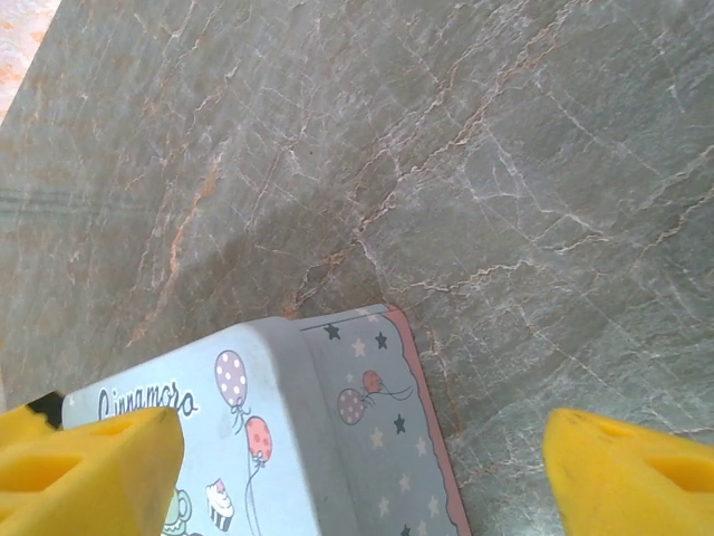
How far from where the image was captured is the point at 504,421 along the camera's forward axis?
15.8 centimetres

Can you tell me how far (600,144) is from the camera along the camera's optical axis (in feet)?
0.444

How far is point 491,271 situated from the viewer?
159 millimetres

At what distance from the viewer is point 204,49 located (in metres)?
0.259

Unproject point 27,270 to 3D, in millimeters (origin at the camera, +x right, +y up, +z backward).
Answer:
(-368, -7, -475)

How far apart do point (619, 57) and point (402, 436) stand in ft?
0.463

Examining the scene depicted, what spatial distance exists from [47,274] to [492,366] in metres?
0.459

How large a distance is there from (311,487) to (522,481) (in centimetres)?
8.3

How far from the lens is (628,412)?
134mm

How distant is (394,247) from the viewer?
184 millimetres

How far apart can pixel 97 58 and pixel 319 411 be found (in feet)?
1.193

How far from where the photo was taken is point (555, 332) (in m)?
0.146

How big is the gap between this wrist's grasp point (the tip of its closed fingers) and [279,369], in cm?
3.6

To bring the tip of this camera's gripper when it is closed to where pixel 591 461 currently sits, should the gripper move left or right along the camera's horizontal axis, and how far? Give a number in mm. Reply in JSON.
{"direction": "right", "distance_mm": 40}

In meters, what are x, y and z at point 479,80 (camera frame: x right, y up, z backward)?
(0.043, 0.067, -0.158)

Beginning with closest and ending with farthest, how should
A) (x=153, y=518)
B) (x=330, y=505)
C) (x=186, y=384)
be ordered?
1. (x=153, y=518)
2. (x=330, y=505)
3. (x=186, y=384)

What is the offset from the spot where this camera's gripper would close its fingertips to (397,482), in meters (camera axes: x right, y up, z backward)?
(0.012, -0.037, -0.050)

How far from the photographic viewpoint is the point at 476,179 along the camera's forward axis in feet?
0.527

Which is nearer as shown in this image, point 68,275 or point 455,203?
point 455,203

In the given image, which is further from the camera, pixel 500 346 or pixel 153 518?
pixel 500 346

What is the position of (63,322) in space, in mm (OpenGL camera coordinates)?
(-288, -56, -417)

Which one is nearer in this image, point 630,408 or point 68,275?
point 630,408

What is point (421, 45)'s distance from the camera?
0.172 meters

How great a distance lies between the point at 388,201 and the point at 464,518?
130 mm

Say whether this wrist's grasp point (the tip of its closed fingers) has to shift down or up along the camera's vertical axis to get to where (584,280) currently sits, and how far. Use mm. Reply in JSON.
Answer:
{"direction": "up", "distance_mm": 30}

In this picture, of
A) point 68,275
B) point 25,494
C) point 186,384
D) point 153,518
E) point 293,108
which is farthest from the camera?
point 68,275

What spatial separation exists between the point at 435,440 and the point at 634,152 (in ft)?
0.401
